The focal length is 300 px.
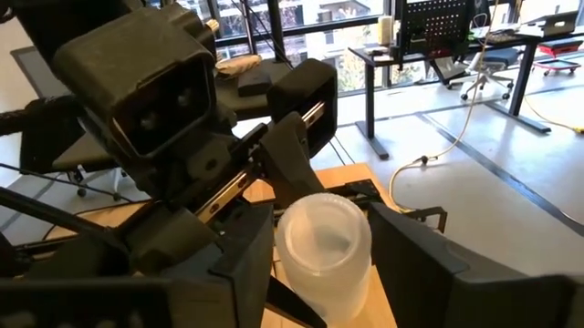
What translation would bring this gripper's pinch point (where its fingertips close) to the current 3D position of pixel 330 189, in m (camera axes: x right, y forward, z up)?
(0.064, 0.556, -0.036)

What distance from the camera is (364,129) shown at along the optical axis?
2.85m

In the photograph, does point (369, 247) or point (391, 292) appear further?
point (369, 247)

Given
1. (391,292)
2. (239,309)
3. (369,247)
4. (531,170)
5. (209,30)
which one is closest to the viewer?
(239,309)

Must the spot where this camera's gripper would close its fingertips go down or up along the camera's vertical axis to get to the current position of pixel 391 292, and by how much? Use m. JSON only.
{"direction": "down", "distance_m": 0.019}

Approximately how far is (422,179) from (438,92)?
183.6cm

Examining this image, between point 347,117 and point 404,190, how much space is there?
1285mm

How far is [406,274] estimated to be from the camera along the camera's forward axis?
3.04 inches

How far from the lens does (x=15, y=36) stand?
2.45 m

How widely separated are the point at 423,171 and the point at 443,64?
1.73 metres

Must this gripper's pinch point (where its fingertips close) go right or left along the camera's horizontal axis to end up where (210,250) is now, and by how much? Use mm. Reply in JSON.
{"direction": "left", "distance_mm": 31}

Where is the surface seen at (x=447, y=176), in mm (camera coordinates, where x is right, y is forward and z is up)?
(1080, 2121, -84)

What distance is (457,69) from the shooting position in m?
3.31

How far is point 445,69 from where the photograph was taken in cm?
330.0

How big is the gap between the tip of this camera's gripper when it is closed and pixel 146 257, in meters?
0.08

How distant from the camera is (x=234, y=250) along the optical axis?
6.9 centimetres

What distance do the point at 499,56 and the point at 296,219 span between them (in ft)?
13.12

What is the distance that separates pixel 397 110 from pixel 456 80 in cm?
105.9

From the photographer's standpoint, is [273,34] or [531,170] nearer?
[273,34]

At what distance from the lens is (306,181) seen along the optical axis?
0.490ft

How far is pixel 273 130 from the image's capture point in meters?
0.16

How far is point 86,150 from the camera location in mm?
894

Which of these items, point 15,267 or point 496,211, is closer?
point 15,267

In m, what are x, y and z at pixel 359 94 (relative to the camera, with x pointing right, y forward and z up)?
(0.759, 3.647, 0.869)

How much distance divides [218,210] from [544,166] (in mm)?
2642

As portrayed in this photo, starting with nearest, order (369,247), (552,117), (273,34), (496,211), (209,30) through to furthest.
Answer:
(369,247) → (209,30) → (273,34) → (496,211) → (552,117)

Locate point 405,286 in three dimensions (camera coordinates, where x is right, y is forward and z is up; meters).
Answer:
(0.028, 0.077, -0.032)
